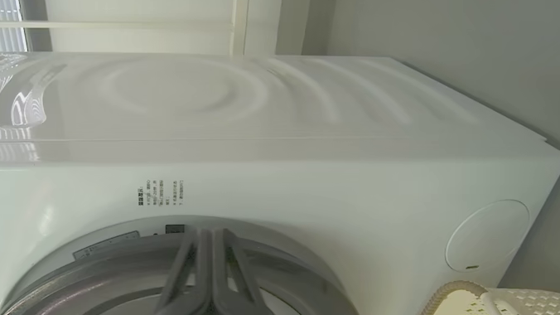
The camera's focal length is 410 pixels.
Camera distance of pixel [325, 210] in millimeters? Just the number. 439
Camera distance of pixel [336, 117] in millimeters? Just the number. 506
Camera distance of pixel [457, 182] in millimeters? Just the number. 469
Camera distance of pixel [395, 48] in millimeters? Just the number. 832
